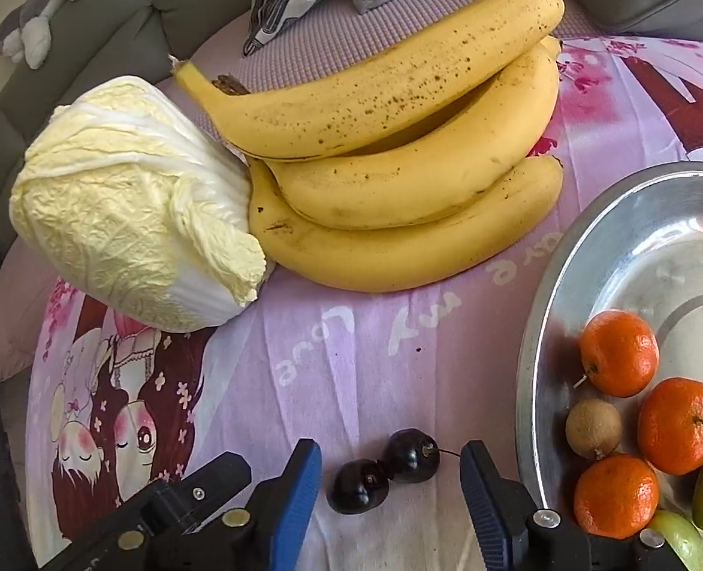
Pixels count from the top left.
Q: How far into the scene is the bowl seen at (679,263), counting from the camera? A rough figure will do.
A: 14 centimeters.
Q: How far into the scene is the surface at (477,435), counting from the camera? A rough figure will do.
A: 16 centimeters.
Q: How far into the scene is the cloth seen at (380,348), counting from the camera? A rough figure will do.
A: 20 centimeters.
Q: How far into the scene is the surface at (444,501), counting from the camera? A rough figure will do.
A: 15 centimeters.
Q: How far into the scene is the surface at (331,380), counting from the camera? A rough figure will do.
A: 20 centimeters.
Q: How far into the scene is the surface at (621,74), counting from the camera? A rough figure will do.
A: 21 centimeters.
